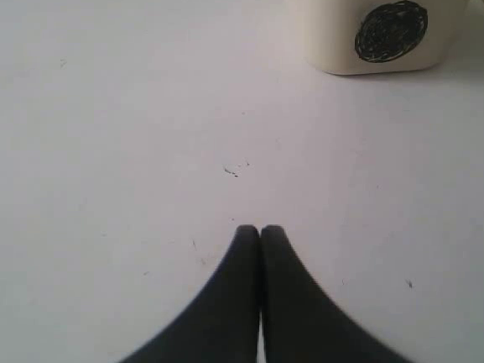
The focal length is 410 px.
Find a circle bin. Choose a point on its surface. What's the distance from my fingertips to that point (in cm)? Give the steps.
Where the fingertips would meet: at (259, 255), depth ≈ 12.0 cm
Circle bin: at (360, 24), depth ≈ 38.3 cm
Forward = object depth - fingertip depth = 38.3 - 12.0 = 26.3 cm
Right of the fingertips ≈ 9.7 cm
Down from the fingertips ≈ -14.3 cm
Total distance = sqrt(forward^2 + right^2 + down^2) = sqrt(26.3^2 + 9.7^2 + (-14.3)^2) = 31.5 cm
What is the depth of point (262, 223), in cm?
29.5
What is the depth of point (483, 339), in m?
0.23
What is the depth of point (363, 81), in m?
0.43
